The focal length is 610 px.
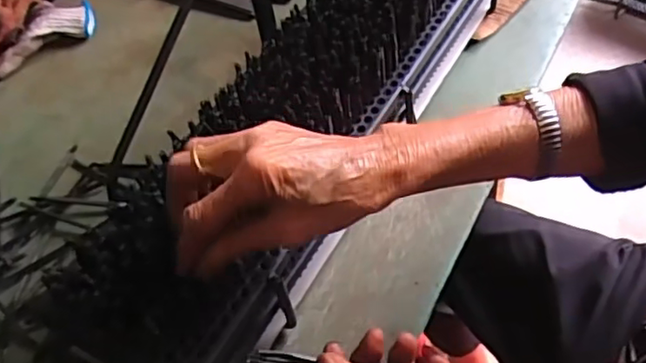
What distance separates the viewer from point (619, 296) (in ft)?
1.675

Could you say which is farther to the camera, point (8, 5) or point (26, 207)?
point (8, 5)

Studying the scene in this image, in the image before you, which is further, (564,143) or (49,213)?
(49,213)

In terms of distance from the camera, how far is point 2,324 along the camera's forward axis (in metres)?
0.541

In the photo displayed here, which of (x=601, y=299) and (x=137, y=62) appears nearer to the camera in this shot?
(x=601, y=299)

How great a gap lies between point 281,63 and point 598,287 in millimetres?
336

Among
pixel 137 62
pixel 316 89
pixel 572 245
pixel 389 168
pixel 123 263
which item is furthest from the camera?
pixel 137 62

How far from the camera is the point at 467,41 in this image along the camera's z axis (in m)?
0.651

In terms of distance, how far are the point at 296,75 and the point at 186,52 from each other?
28.0cm

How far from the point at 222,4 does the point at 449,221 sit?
42.8cm

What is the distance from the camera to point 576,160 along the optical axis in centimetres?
40.2

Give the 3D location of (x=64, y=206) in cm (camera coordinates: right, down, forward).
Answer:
(-24.2, 2.2, 60.2)

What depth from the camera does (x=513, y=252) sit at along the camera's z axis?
57.2 centimetres

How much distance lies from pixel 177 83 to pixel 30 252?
9.24 inches

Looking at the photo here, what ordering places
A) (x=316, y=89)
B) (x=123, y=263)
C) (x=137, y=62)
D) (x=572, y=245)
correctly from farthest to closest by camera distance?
(x=137, y=62), (x=572, y=245), (x=316, y=89), (x=123, y=263)

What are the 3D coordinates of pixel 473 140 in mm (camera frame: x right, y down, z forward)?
(95, -26, 376)

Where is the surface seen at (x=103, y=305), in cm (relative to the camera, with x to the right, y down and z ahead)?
(-13.5, 7.6, 40.0)

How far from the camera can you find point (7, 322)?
21.31 inches

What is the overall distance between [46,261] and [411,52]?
0.380m

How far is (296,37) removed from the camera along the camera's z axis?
52.2 centimetres

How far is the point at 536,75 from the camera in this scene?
2.141ft

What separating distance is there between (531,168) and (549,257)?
189mm

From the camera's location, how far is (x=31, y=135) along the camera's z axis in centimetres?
67.5
